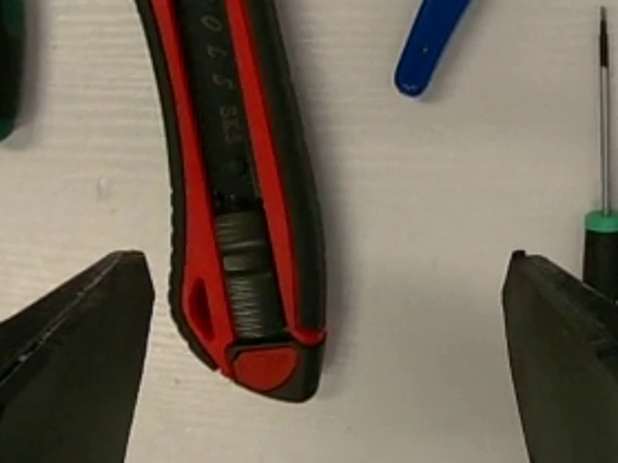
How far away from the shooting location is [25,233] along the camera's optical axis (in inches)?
9.45

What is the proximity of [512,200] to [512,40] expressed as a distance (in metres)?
0.04

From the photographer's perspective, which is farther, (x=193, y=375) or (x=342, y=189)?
(x=193, y=375)

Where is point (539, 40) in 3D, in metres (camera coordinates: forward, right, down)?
(0.202, 0.054, -0.045)

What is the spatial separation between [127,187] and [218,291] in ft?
0.13

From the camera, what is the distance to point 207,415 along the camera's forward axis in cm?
24.5

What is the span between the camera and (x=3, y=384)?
0.09 meters

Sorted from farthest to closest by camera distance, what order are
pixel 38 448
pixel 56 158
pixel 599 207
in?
pixel 56 158, pixel 599 207, pixel 38 448

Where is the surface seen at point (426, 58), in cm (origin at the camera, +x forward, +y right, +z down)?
(19.9, 2.7, -4.0)

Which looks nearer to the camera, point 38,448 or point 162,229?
point 38,448

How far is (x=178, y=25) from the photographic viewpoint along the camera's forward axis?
20.1 centimetres

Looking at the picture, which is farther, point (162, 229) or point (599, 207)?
point (162, 229)

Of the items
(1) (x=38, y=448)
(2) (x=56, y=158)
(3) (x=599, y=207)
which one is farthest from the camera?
(2) (x=56, y=158)

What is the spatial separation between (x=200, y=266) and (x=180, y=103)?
0.04 meters

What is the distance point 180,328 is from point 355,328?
1.77 inches

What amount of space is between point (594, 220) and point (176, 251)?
0.333ft

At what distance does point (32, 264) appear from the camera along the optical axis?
24.2cm

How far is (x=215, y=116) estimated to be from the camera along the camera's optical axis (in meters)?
0.20

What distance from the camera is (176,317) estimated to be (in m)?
0.22

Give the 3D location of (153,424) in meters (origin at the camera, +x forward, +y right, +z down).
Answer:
(0.249, -0.043, 0.053)

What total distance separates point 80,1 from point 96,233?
0.06 metres

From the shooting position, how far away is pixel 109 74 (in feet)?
0.73

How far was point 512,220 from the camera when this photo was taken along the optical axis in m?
0.21
